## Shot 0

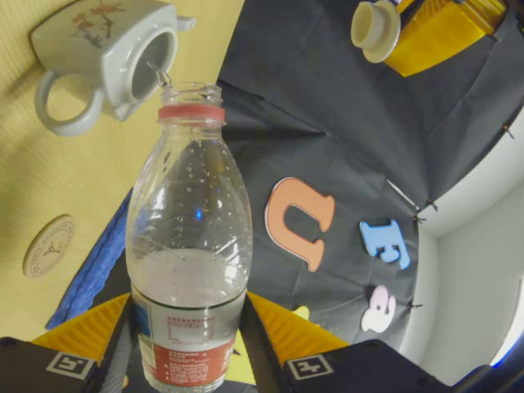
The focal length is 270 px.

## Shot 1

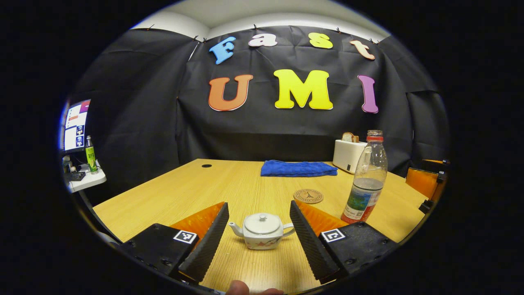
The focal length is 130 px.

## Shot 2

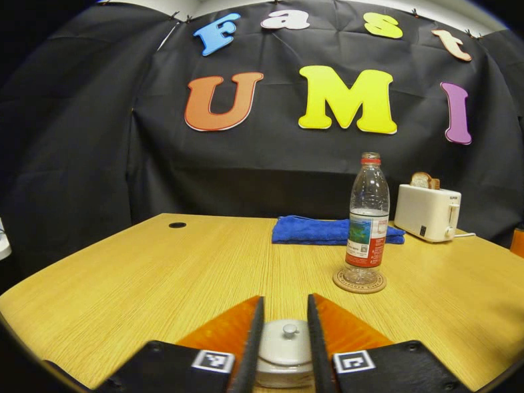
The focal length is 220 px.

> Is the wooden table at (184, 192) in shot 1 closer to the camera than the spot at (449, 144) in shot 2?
Yes
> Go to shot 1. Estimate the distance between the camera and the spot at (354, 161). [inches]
17.7 in
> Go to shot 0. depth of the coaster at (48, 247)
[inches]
8.8 in
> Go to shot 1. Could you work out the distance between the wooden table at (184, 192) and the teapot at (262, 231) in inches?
11.8 in
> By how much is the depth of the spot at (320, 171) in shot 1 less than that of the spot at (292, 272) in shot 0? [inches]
12.9 in
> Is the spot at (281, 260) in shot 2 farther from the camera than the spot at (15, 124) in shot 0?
Yes
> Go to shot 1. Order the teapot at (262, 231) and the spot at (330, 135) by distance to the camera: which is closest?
The teapot at (262, 231)
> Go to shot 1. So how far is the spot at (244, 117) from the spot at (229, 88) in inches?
9.7 in
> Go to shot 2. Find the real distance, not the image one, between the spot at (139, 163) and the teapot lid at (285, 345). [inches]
33.4 in
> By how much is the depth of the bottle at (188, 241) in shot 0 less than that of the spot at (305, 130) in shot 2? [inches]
20.5 in
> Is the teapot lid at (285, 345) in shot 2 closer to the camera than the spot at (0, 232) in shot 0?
Yes
